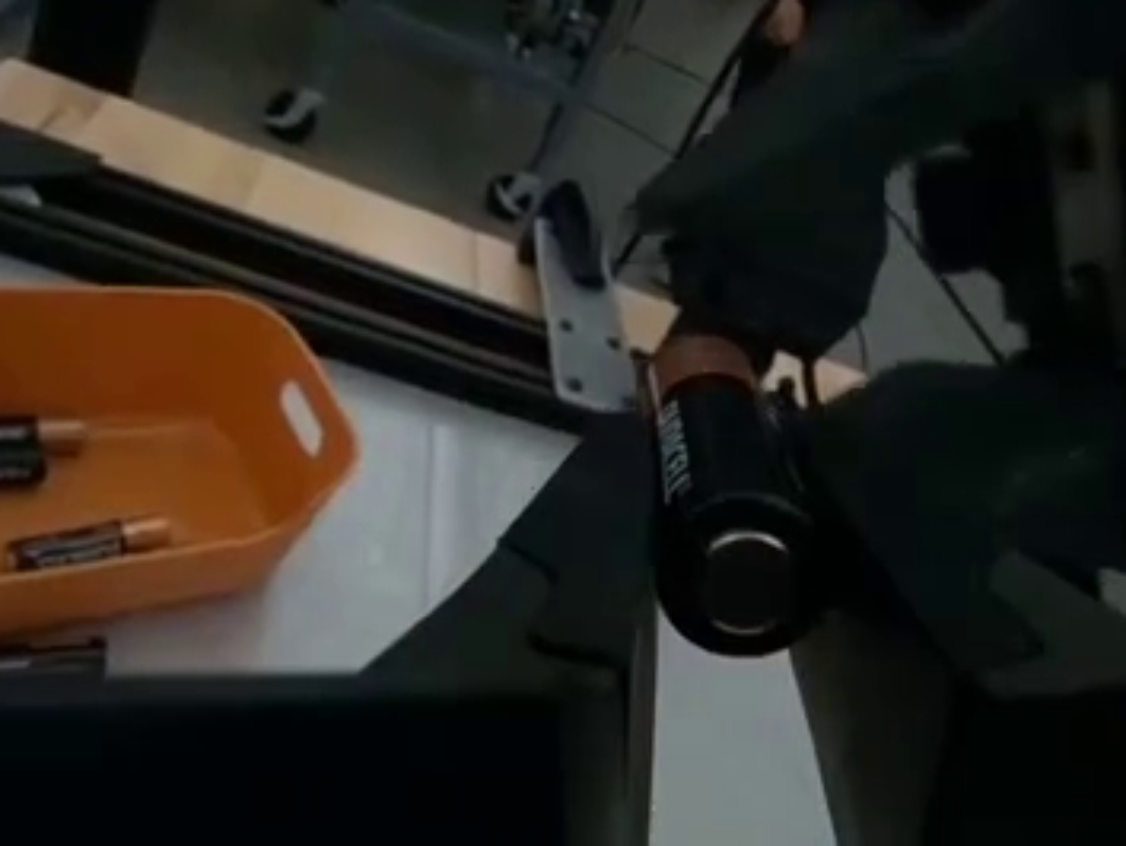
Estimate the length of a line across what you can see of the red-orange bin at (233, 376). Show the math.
True size ≈ 11.1 cm
Edge pixels: (43, 288), (102, 620)
Size in pixels = sqrt((102 - 43)^2 + (620 - 288)^2) = 337 px
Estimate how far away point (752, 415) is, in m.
0.10
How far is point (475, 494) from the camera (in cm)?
45.2
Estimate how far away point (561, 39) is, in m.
3.05
